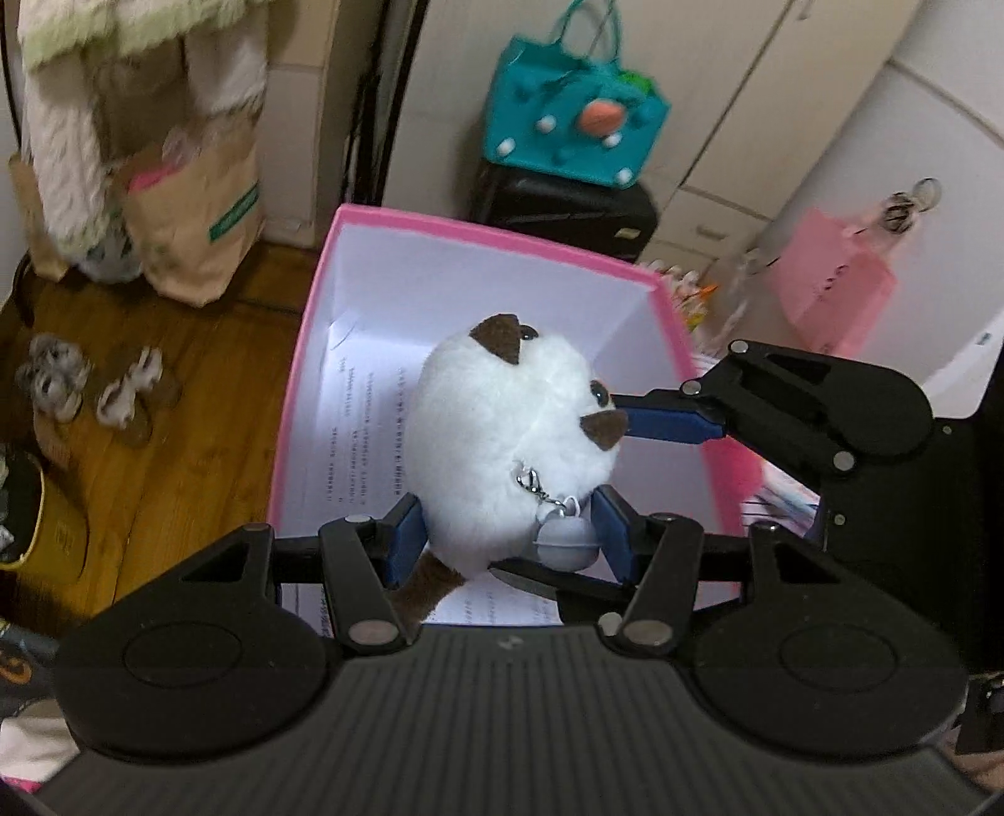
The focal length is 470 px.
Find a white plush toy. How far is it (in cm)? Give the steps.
Pixel: (502, 439)
Edges: (422, 364), (532, 551)
Size in the image = √((532 − 422)² + (551 − 364)²) = 217 px
Actual size ≈ 7.3 cm
Depth = focal length × actual size / size in the image = 470 × 7.3 / 217 = 15.8 cm
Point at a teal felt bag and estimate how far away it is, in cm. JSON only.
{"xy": [577, 119], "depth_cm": 66.6}
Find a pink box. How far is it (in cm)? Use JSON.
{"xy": [489, 238], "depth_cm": 24.7}
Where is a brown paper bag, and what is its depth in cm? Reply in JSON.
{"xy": [194, 213], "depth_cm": 67.3}
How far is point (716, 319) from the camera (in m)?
1.214
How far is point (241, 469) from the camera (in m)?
0.833
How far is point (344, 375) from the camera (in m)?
0.283
